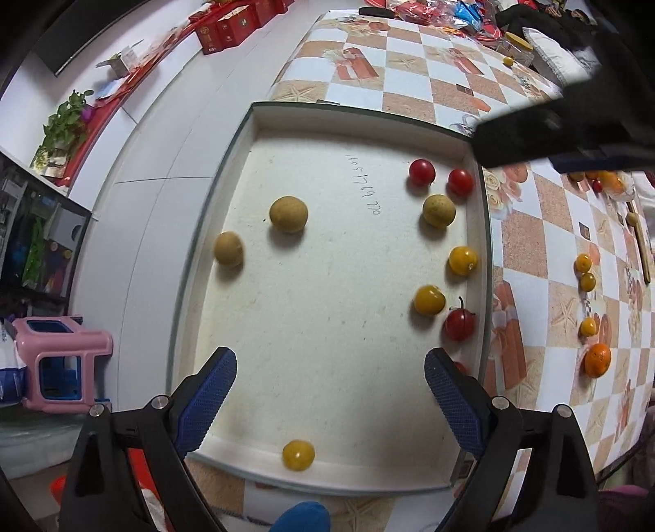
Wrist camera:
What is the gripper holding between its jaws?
Nothing; the jaws are open.
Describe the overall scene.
A robot gripper reaches over a shallow white tray holding small red, yellow and brownish round fruits. The tray rests on a table with a checked, patterned cover, where more small fruits lie to the right. Behind it are a pale tiled floor, a pink stool and a plant on a red-topped surface.
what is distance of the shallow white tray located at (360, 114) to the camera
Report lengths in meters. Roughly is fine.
Looking through the camera, the shallow white tray located at (360, 114) is about 0.18 meters away.
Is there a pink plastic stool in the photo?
Yes, a pink stool stands on the floor at the left.
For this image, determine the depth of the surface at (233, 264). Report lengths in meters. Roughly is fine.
The surface at (233, 264) is at a depth of 0.17 meters.
